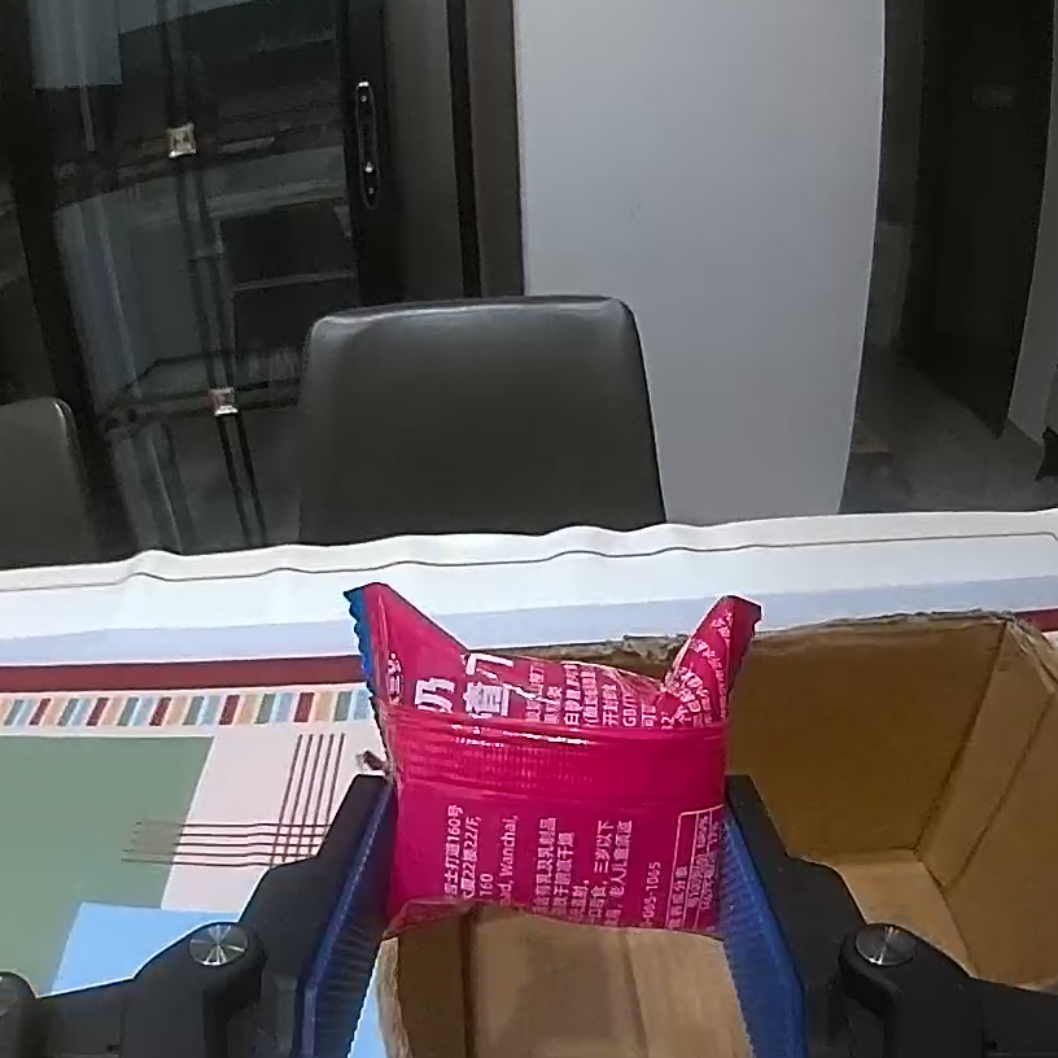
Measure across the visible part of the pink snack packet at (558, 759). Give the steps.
Physical span ~ 4.3 cm
Endpoints: (388, 753), (723, 765)
Span in the image = sqrt((723 - 388)**2 + (765 - 753)**2) = 335 px
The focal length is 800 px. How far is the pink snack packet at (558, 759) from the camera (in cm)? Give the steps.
Depth = focal length * physical span / span in the image = 800 * 4.3 / 335 = 10.3 cm
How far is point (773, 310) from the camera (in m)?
1.253
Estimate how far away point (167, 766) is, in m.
0.420
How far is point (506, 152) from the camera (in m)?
1.089
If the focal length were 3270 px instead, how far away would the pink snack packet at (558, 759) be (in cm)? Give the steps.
Depth = focal length * physical span / span in the image = 3270 * 4.3 / 335 = 42.0 cm
